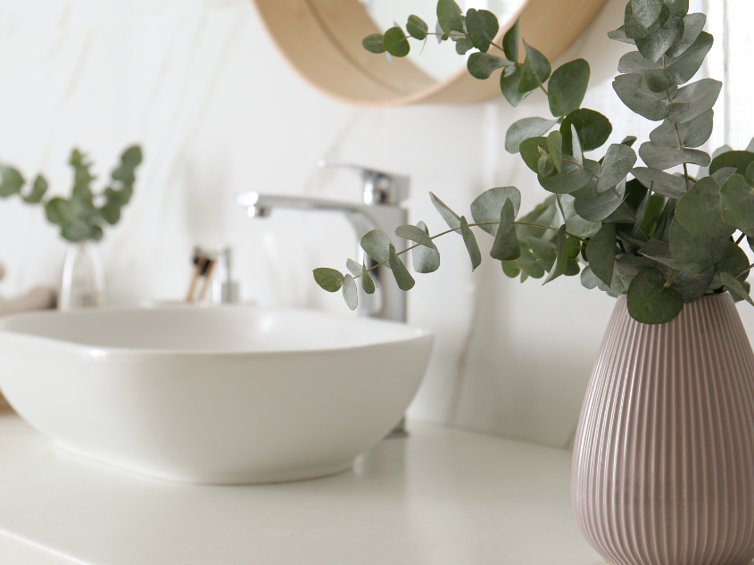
Question: Looking at this photo, what's the depth of the spot at pixel (648,26) (metres)? A rough figure will do.
Answer: 1.1

Question: What's the additional depth of the chrome faucet seen at (361,222) compared with the spot at pixel (674,120) (metres)? A rough figure will do.
Answer: 0.4

Question: How far from the camera would you say the spot at pixel (544,27) is (metres)? A rough figure will do.
Answer: 1.4

Question: Estimate depth: the glass vase seen at (82,277). Use metres. A rough figure will do.
Answer: 1.8

